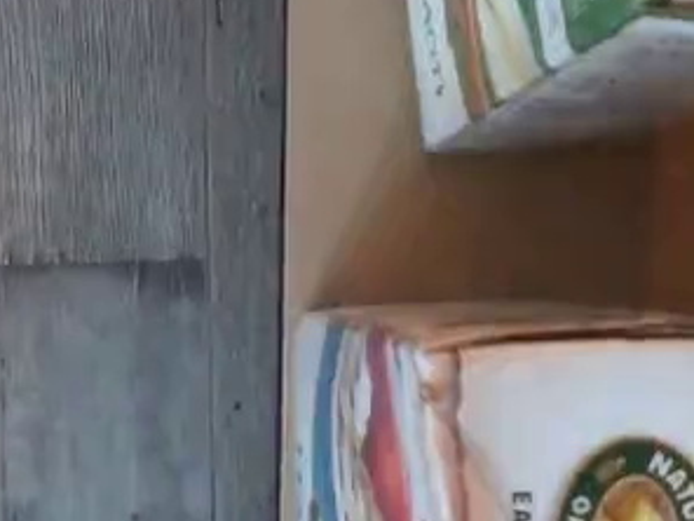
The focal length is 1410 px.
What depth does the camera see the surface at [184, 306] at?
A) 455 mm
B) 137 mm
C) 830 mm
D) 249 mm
A) 455 mm
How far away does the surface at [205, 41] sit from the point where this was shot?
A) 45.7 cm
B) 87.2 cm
A) 45.7 cm
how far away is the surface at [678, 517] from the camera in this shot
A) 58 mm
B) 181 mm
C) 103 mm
B) 181 mm
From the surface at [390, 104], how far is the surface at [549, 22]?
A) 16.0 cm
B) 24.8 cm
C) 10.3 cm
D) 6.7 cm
A) 16.0 cm
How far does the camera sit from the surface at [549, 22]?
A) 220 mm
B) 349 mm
A) 220 mm
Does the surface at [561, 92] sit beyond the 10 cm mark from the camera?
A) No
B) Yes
B) Yes
